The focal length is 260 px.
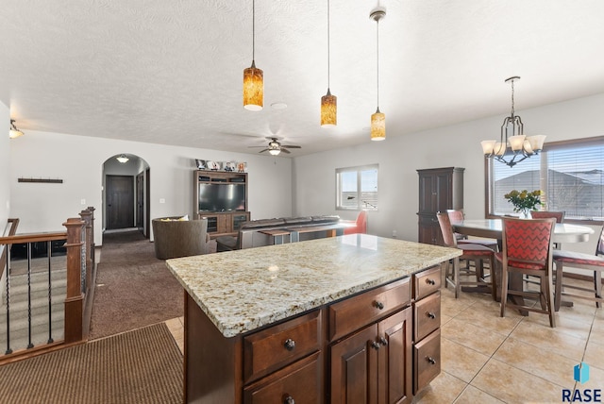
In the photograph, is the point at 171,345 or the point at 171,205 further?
the point at 171,205

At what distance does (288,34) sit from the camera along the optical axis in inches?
92.9

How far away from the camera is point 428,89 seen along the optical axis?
11.7ft

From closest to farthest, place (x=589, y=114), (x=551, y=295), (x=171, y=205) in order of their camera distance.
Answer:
(x=551, y=295), (x=589, y=114), (x=171, y=205)

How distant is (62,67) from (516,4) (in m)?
4.40

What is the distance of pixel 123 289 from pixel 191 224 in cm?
165

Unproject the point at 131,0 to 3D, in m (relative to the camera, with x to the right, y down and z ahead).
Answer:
(-1.27, -1.50, 1.98)

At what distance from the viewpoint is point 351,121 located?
5059mm

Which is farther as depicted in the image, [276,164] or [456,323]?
[276,164]

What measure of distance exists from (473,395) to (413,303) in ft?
2.78

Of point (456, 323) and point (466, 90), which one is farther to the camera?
point (466, 90)

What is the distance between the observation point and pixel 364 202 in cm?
737

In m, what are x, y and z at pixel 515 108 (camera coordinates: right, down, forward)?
(3.53, -1.55, 4.38)

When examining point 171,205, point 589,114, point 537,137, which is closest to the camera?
point 537,137

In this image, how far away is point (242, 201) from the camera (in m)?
8.41

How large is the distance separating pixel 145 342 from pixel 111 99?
11.5 feet

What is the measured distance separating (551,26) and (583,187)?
2969 millimetres

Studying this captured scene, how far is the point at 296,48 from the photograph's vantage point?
259 cm

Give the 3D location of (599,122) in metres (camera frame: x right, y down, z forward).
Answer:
(4.28, -1.15, 3.81)

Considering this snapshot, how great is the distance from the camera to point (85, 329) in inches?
97.4

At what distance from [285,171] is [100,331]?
769 cm

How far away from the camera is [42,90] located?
140 inches

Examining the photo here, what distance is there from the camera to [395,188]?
257 inches
